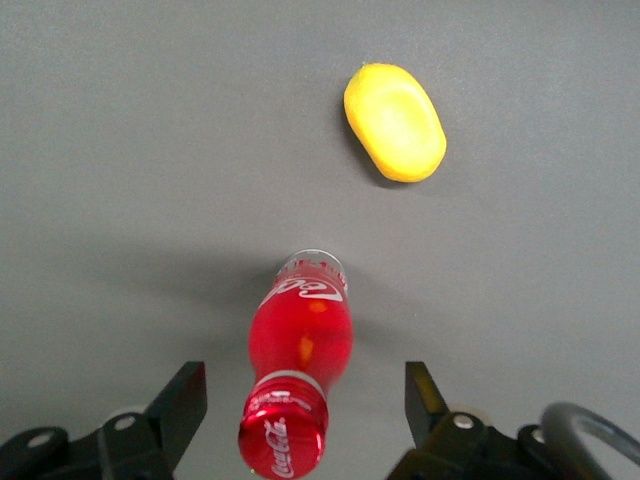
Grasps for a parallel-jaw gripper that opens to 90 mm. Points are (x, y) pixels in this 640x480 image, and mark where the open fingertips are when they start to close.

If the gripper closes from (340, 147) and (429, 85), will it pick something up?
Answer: Yes

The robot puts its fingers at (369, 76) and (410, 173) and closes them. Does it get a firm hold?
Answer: No

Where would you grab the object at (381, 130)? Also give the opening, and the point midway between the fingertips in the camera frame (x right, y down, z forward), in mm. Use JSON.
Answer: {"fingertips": [[347, 155], [433, 96]], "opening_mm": 72, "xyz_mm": [46, -80, 270]}

